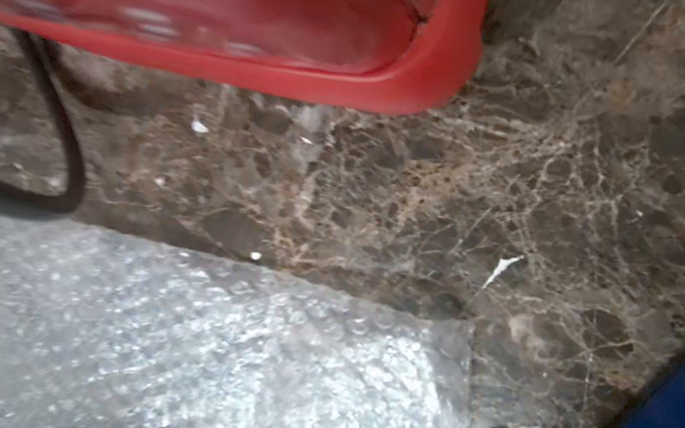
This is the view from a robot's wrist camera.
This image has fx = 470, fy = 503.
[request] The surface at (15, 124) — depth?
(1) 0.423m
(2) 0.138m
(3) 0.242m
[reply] 3
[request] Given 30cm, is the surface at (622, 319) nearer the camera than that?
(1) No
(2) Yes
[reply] 2
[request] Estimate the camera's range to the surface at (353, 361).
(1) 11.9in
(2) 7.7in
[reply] 2
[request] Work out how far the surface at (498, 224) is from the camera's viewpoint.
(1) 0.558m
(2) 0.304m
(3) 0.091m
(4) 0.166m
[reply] 4
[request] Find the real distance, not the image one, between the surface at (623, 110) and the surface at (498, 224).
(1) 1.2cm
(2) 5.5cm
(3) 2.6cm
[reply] 2
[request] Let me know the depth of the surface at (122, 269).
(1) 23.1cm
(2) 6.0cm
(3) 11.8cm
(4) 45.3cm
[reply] 1
